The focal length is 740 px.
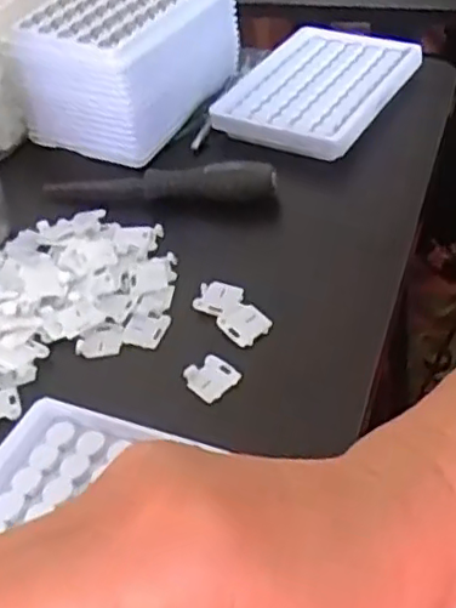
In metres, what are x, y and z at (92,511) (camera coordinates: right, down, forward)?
(-0.029, 0.046, 0.173)

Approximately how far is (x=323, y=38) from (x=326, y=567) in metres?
0.445

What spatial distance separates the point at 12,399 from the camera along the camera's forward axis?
14.14 inches

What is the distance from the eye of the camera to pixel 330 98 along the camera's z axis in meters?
0.480

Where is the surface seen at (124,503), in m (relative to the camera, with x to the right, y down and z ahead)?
(-0.022, 0.043, 0.169)

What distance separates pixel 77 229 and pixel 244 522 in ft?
0.980

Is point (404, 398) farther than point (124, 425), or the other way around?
point (404, 398)

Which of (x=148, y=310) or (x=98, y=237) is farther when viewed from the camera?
(x=98, y=237)

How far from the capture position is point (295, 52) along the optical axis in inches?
20.73

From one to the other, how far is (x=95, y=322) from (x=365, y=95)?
0.765ft

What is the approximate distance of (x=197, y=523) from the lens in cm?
16.5

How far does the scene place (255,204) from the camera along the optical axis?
442 millimetres

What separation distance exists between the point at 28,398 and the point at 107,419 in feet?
0.178

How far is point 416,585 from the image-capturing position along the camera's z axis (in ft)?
0.604

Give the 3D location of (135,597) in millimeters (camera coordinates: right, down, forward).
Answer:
(-19, 60, 161)

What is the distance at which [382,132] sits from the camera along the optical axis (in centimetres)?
48.8

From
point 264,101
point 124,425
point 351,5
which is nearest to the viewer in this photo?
point 124,425

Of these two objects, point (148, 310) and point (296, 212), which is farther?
point (296, 212)

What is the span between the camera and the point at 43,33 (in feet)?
1.468

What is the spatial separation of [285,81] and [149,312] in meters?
0.215

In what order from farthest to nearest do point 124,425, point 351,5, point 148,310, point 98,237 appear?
point 351,5 → point 98,237 → point 148,310 → point 124,425

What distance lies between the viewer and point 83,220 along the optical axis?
0.442 meters

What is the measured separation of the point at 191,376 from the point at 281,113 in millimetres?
210
